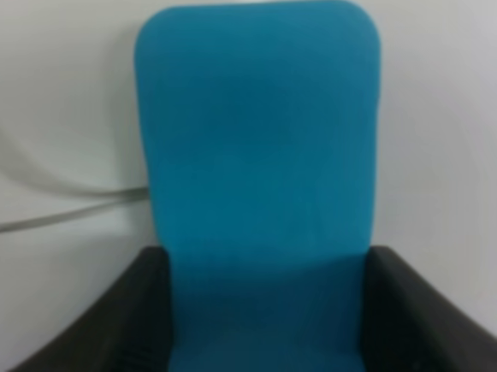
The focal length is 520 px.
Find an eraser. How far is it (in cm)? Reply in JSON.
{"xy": [257, 132], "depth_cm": 11.4}
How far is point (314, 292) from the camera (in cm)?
11.8
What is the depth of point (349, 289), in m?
0.116
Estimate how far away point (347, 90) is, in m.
0.112
